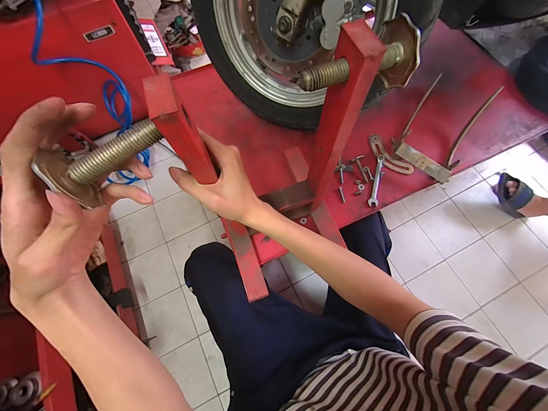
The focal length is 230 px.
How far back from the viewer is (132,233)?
3.475 ft

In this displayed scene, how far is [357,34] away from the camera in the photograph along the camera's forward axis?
0.595 ft

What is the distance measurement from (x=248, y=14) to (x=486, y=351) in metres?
0.587

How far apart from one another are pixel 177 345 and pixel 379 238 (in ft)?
2.785

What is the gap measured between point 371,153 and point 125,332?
587mm

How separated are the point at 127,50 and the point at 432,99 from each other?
1125mm

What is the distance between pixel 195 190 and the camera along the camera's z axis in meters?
0.251

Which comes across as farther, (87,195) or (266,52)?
(266,52)

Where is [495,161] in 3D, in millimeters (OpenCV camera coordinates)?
(1106, -217, 1168)

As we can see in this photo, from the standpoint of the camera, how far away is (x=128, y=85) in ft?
3.432

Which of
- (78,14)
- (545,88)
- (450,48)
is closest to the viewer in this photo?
(545,88)

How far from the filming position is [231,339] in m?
0.511

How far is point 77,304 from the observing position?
0.753ft

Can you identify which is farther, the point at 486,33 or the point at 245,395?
the point at 486,33

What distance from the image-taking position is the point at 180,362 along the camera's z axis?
889mm

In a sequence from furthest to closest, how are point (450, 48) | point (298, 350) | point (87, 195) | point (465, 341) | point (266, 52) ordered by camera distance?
point (450, 48), point (298, 350), point (266, 52), point (465, 341), point (87, 195)

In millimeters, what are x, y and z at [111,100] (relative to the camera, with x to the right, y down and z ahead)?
(-738, -478, 1066)

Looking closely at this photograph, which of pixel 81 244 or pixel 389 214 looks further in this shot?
pixel 389 214

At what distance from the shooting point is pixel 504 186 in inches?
37.91

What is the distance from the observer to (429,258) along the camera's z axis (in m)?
0.982

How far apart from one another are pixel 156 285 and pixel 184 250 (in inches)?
6.98

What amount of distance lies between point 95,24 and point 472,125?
50.67 inches

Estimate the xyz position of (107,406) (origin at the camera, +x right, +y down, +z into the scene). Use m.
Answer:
(-0.178, 0.216, 0.252)
